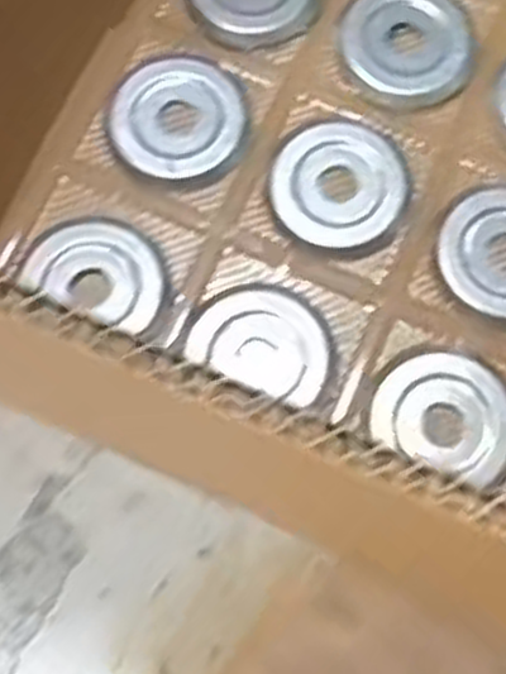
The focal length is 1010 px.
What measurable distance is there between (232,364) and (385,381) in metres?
0.083

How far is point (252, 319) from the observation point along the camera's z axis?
56.1cm

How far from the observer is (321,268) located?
57.1 cm

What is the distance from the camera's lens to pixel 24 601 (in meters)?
0.553

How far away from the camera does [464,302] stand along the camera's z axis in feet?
1.834

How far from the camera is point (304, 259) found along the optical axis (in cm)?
57.1

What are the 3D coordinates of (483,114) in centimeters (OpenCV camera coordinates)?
(13.7, -13.2, 58.4)

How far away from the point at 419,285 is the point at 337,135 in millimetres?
100

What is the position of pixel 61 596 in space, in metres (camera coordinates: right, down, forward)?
(-0.096, 0.129, 0.552)

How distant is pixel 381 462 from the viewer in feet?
0.597

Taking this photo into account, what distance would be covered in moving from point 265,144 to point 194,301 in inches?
3.99

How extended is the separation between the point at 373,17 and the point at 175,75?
127mm

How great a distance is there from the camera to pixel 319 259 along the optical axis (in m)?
0.572

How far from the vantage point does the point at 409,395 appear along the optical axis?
0.546m

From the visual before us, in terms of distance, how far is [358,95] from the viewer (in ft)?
1.942

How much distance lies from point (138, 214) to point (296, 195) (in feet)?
0.296

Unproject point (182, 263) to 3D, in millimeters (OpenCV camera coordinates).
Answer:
(-39, -42, 574)

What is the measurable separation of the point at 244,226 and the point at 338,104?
0.312ft
